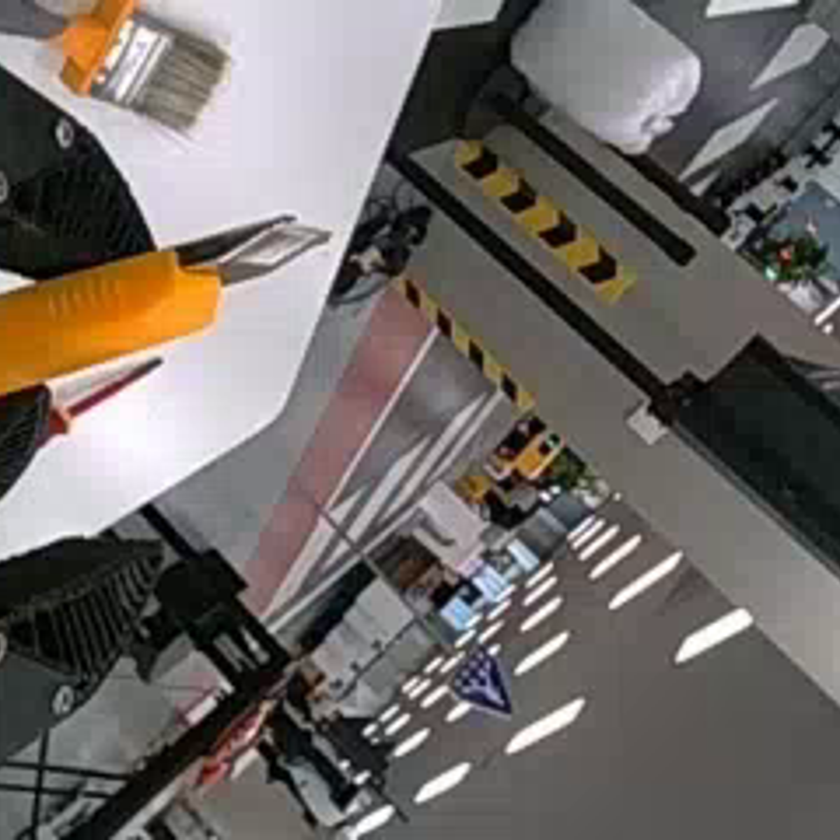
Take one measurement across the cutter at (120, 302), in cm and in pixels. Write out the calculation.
Physical size ≈ 1.8 cm
Edges: (110, 267), (135, 351)
Apparent size = √((135 − 110)² + (351 − 267)²) = 88 px
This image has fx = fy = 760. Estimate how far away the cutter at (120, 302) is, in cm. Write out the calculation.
Depth = focal length × physical size / apparent size = 760 × 1.8 / 88 = 15.5 cm
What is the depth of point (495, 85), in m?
2.50
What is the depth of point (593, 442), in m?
2.85
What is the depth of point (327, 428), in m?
4.28
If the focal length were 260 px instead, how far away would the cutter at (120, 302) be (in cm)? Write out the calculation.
Depth = focal length × physical size / apparent size = 260 × 1.8 / 88 = 5.3 cm
